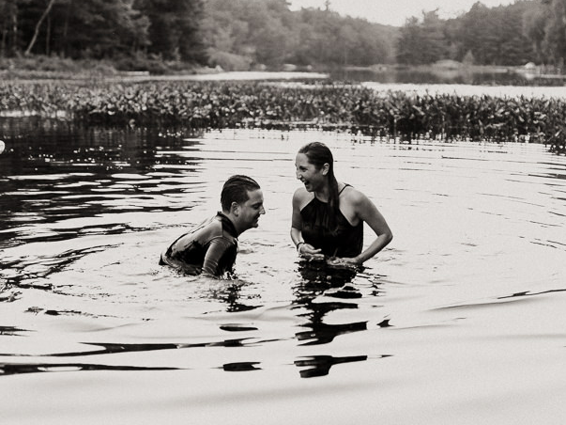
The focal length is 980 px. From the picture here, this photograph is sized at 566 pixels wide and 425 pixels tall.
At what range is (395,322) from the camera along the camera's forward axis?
723 cm

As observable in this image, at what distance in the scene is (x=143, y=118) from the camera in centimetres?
3023

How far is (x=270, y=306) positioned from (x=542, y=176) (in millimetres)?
9843

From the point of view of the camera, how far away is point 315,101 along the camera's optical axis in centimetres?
3307

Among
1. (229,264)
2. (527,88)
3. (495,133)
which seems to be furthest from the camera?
(527,88)

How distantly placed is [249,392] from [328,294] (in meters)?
2.57

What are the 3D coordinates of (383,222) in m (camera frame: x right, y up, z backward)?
(0.93, -0.09, -8.99)

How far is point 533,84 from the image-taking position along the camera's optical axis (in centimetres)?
6670

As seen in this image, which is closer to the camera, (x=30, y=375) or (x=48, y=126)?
(x=30, y=375)

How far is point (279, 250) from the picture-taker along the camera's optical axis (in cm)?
1009

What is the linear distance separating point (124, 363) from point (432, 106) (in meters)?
23.1

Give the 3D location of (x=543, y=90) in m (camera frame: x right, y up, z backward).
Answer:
(13.88, 6.48, -51.20)

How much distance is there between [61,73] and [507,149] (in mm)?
48204

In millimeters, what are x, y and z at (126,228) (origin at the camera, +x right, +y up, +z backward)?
(-1779, -176, -11386)

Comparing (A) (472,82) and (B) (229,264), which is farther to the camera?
(A) (472,82)

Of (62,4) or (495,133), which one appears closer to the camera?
(495,133)

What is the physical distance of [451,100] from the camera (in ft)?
94.1

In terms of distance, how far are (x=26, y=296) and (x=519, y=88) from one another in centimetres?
5081

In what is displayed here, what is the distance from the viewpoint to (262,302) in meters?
7.81

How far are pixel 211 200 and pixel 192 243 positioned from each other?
17.2ft

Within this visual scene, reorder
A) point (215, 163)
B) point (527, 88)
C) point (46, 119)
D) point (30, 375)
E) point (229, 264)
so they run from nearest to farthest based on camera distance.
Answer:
point (30, 375), point (229, 264), point (215, 163), point (46, 119), point (527, 88)

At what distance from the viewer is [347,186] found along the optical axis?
30.1ft

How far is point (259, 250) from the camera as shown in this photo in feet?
33.1
